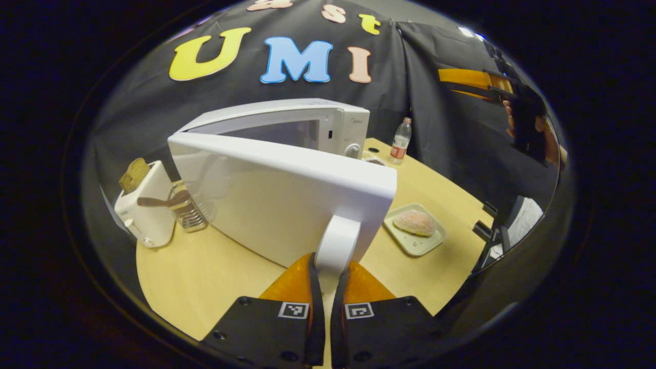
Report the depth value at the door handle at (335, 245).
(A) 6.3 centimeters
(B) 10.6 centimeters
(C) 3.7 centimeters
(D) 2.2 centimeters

B

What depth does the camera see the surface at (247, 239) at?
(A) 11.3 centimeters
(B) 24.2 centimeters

B

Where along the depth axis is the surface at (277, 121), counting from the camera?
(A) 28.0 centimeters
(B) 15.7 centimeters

A

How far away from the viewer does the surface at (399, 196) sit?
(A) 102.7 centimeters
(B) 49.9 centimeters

B

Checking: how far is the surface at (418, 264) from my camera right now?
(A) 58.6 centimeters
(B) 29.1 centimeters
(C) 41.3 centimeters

B

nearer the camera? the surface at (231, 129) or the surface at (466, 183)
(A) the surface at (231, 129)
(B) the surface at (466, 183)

A

